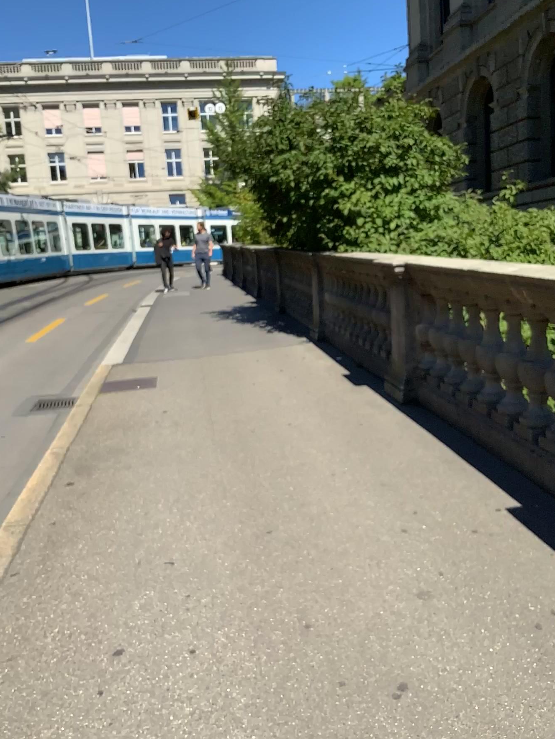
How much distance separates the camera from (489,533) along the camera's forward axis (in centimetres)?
290

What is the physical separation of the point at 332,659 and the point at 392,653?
193mm

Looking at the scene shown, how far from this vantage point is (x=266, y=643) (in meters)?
2.29

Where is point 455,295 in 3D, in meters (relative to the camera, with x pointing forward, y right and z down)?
(4.07, 1.07, -0.44)

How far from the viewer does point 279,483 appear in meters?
3.66

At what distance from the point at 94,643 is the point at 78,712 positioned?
0.35m

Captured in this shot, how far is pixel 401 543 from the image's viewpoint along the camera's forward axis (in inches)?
114

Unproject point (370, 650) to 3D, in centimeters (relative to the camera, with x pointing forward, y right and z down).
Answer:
(220, 30, 91)

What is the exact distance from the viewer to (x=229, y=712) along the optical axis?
6.49 ft

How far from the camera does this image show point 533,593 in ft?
8.02

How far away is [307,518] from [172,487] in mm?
884

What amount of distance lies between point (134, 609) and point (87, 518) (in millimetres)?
931

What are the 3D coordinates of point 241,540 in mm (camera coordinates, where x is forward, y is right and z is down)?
(3059, -161, 771)

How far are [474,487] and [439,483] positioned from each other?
0.17 meters

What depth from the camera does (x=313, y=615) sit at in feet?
7.97

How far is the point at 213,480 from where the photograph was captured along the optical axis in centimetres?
378

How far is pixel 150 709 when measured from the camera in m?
2.02

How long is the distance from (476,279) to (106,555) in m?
2.41
